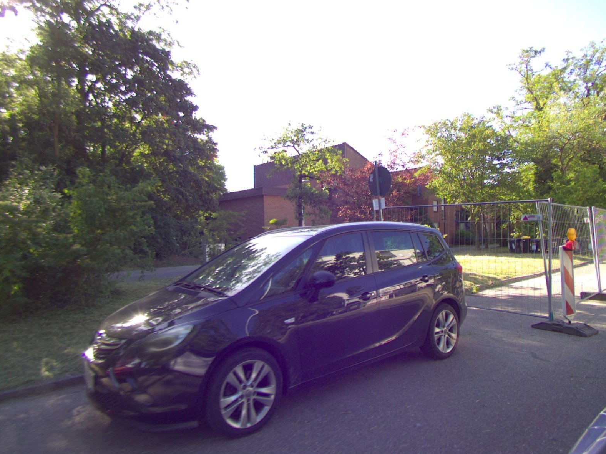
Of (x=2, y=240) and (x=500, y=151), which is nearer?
(x=2, y=240)

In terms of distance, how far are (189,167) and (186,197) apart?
10.8 ft

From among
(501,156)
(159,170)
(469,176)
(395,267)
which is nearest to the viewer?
(395,267)

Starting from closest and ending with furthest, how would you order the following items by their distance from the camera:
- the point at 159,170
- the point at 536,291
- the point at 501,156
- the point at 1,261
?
1. the point at 1,261
2. the point at 536,291
3. the point at 159,170
4. the point at 501,156

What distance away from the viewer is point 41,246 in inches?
245

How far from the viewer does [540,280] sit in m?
11.5

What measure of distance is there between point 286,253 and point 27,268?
6.09 m

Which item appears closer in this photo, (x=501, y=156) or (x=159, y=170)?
(x=159, y=170)

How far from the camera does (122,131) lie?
1680 cm

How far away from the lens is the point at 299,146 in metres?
14.1

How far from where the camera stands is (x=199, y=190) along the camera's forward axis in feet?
72.3

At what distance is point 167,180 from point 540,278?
51.0 feet

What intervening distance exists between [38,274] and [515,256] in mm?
20422

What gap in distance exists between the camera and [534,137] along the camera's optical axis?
25.5 meters

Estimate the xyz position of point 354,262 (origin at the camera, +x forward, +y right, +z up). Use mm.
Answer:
(4179, 565, -372)

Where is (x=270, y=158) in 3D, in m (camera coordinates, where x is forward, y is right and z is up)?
(14.88, -1.25, 2.58)

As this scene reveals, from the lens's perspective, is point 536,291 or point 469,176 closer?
point 536,291

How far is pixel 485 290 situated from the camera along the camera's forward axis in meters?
9.92

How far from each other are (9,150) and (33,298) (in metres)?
11.8

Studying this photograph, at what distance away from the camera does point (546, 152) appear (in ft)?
87.6

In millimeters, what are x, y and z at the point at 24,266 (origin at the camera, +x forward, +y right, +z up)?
(6576, -4755, -652)

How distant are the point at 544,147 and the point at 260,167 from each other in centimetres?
2517

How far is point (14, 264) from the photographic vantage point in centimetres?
592
